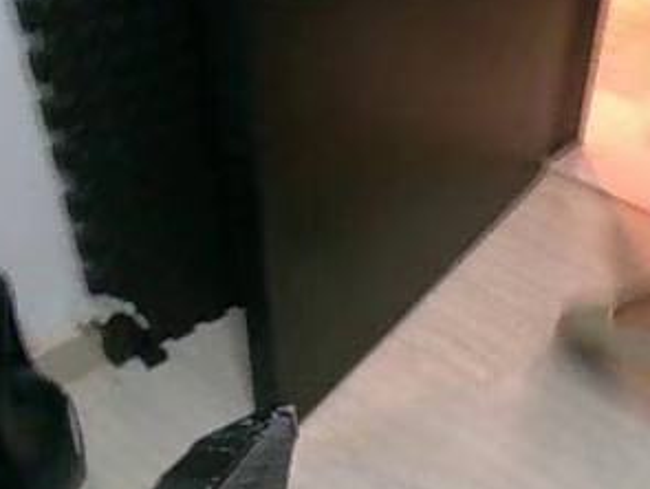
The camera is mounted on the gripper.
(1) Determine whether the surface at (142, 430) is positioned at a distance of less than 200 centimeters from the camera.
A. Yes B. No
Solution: A
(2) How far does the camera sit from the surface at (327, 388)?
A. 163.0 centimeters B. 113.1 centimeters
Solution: B
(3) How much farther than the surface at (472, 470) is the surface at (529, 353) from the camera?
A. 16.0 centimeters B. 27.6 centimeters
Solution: A
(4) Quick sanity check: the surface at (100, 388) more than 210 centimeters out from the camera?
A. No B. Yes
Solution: A
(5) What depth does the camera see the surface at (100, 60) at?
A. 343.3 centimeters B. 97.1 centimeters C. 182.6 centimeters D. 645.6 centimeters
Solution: B
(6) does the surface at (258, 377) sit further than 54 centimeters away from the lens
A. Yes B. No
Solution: A
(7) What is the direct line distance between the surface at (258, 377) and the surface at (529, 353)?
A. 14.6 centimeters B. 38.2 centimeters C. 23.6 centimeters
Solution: B
